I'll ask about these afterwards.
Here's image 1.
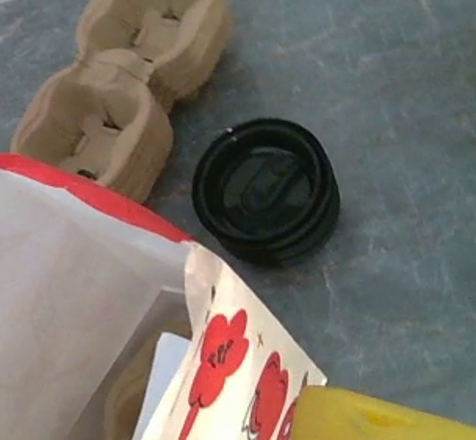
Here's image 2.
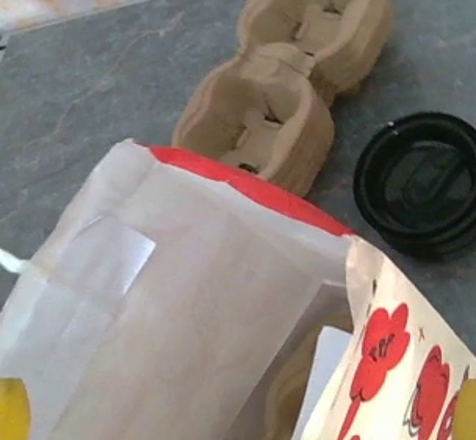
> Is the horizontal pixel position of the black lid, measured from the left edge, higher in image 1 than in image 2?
No
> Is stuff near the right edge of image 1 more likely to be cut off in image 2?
Yes
